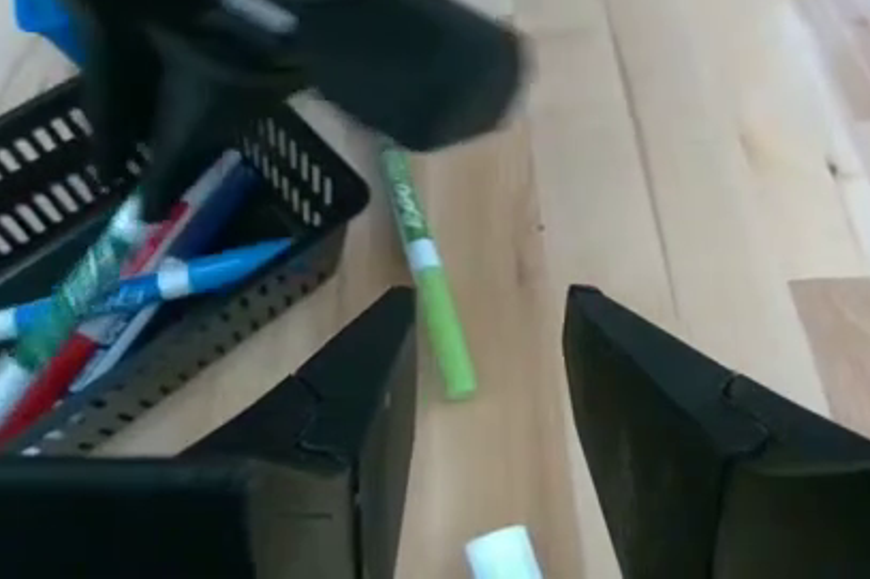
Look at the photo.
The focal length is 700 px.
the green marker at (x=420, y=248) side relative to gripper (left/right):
Left.
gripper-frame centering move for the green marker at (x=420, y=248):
1.5 cm to the left; 4.7 cm down.
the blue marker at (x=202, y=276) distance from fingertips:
15.3 cm.
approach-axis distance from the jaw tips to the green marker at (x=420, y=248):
13.4 cm.
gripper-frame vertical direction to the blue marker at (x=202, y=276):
Down.
